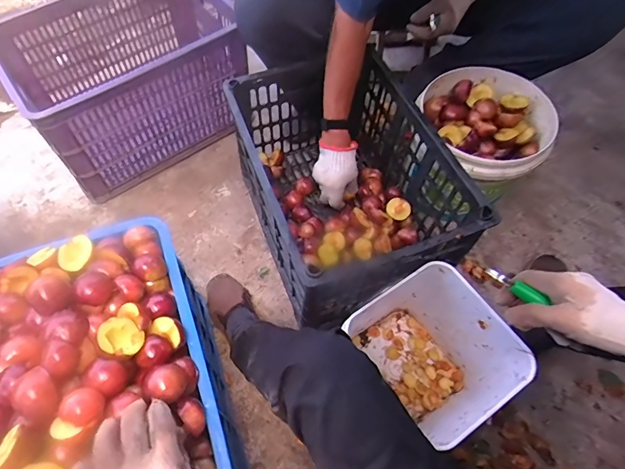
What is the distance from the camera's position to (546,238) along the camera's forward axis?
1.046 meters

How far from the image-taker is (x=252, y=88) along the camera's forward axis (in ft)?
2.757

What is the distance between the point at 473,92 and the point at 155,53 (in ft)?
3.287

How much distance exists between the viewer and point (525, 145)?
88.5 cm

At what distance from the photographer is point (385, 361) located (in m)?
0.832

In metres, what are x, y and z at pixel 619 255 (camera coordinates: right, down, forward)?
(0.743, 0.052, 1.044)

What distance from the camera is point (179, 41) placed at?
3.960ft

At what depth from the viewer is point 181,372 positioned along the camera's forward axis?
482 millimetres

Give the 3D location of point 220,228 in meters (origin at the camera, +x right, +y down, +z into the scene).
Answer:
(-0.234, -0.014, 0.979)

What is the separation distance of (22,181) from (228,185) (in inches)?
22.25

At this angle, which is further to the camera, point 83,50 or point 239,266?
point 83,50

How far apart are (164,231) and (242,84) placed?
0.380 m

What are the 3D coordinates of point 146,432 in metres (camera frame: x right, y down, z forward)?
(-0.164, 0.195, 0.378)

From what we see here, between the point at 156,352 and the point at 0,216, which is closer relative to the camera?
the point at 156,352

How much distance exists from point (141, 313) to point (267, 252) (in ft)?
1.542

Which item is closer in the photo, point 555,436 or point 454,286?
point 454,286

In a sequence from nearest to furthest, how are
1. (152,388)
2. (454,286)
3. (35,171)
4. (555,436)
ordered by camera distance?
(152,388), (454,286), (555,436), (35,171)

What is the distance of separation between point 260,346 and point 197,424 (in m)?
0.370

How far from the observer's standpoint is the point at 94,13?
128.1 centimetres

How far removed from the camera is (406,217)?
3.015 feet

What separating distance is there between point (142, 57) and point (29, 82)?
44.2 cm

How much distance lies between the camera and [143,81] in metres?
0.830

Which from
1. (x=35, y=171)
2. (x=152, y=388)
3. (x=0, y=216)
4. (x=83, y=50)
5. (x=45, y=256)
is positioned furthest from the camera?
(x=83, y=50)
